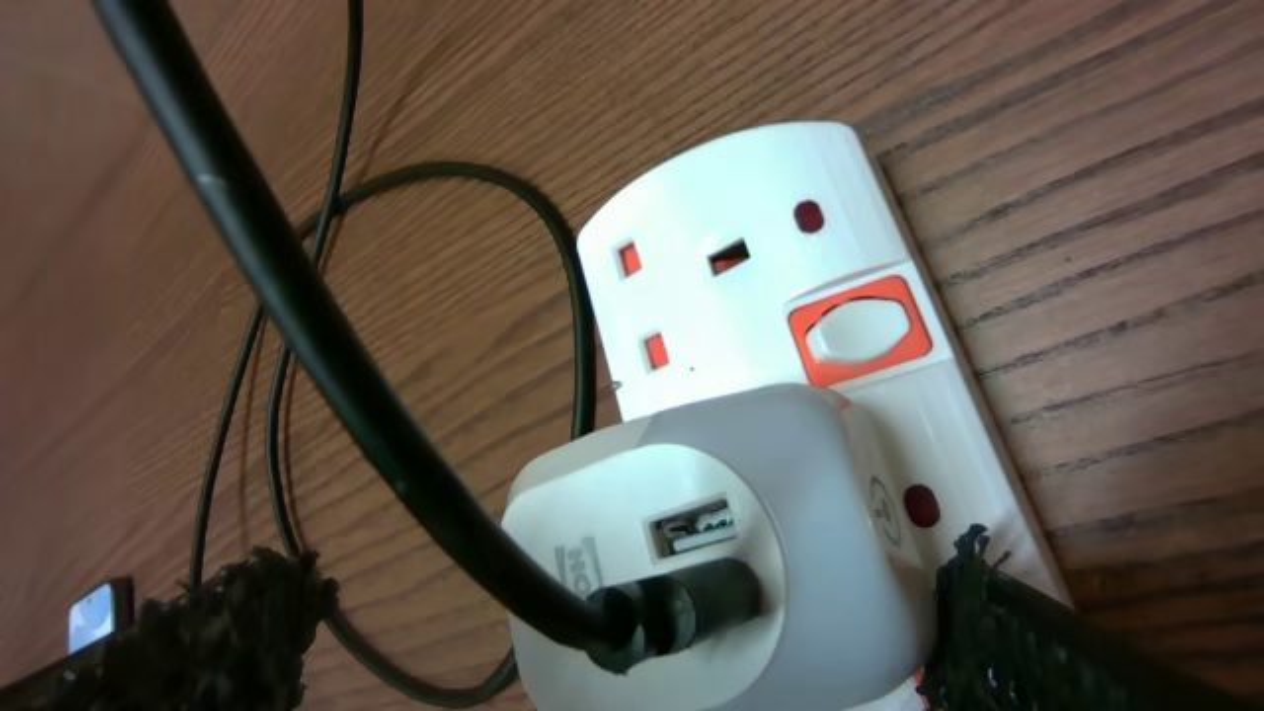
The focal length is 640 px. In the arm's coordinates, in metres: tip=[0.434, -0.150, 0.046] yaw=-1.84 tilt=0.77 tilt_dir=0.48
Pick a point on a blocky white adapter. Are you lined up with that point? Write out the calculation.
Blocky white adapter: at (713, 534)
Spot straight below the gripper: (625, 587)
Offset right in the image ~ 0.015 m
Offset up in the image ~ 0.009 m
Image right, in the arm's axes = (cos(yaw), sin(yaw)) = (cos(-1.84), sin(-1.84)) = (-0.266, -0.964)
Image up, in the arm's axes = (-sin(yaw), cos(yaw)) = (0.964, -0.266)
Move = offset right * image right + offset up * image up = 0.015 * (-0.266, -0.964) + 0.009 * (0.964, -0.266) = (0.005, -0.017) m
Goal = tip + move = (0.434, -0.150) + (0.005, -0.017) = (0.439, -0.167) m
Length of the move = sqrt(0.005**2 + (-0.017)**2) = 0.018 m
Lined up (within 0.02 m)? 0.018 < 0.02, so yes
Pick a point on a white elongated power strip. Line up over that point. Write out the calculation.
White elongated power strip: at (792, 218)
Spot straight below the gripper: (625, 587)
Offset right in the image ~ 0.015 m
Offset up in the image ~ 0.063 m
Image right, in the arm's axes = (cos(yaw), sin(yaw)) = (cos(-1.84), sin(-1.84)) = (-0.266, -0.964)
Image up, in the arm's axes = (-sin(yaw), cos(yaw)) = (0.964, -0.266)
Move = offset right * image right + offset up * image up = 0.015 * (-0.266, -0.964) + 0.063 * (0.964, -0.266) = (0.057, -0.031) m
Goal = tip + move = (0.434, -0.150) + (0.057, -0.031) = (0.491, -0.181) m
Length of the move = sqrt(0.057**2 + (-0.031)**2) = 0.065 m
Lined up already (within 0.02 m)? 0.065 >= 0.02, so no
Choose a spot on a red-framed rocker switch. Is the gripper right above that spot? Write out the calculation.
Red-framed rocker switch: at (860, 330)
Spot straight below the gripper: (625, 587)
Offset right in the image ~ 0.026 m
Offset up in the image ~ 0.040 m
Image right, in the arm's axes = (cos(yaw), sin(yaw)) = (cos(-1.84), sin(-1.84)) = (-0.266, -0.964)
Image up, in the arm's axes = (-sin(yaw), cos(yaw)) = (0.964, -0.266)
Move = offset right * image right + offset up * image up = 0.026 * (-0.266, -0.964) + 0.040 * (0.964, -0.266) = (0.032, -0.036) m
Goal = tip + move = (0.434, -0.150) + (0.032, -0.036) = (0.466, -0.186) m
Length of the move = sqrt(0.032**2 + (-0.036)**2) = 0.048 m
Lined up (within 0.02 m)? 0.048 >= 0.02, so no
